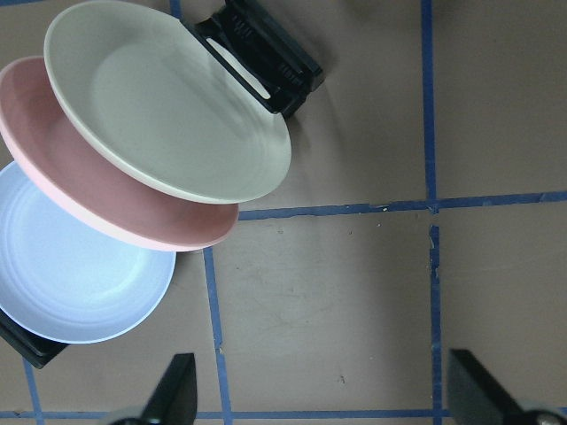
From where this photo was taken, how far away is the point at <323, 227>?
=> Around 43.6 centimeters.
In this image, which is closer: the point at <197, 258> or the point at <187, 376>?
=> The point at <187, 376> is closer.
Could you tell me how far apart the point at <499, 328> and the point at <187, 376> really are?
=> 40.7 centimeters or so.
